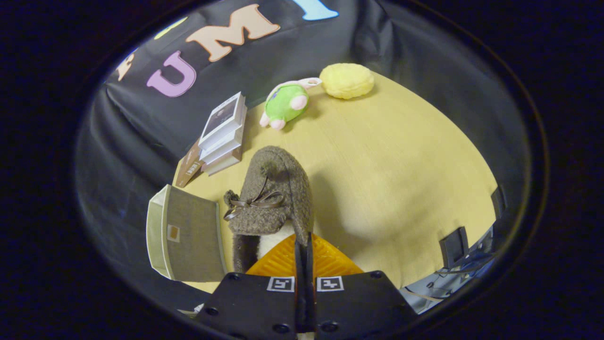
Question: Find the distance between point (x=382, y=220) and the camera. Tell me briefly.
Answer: Seen from the camera, point (x=382, y=220) lies at a depth of 9.3 in.

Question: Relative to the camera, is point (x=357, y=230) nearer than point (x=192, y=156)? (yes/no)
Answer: Yes.

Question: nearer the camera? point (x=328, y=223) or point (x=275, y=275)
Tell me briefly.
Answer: Measured from the camera, the closer of point (x=328, y=223) and point (x=275, y=275) is point (x=275, y=275).

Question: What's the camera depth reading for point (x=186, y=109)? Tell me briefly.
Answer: Along the camera's viewing axis, point (x=186, y=109) is 24.3 in out.

